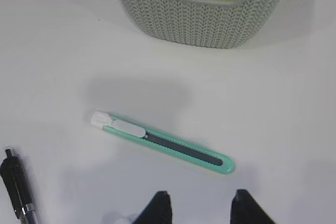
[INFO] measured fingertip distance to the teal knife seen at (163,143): 5.9 in
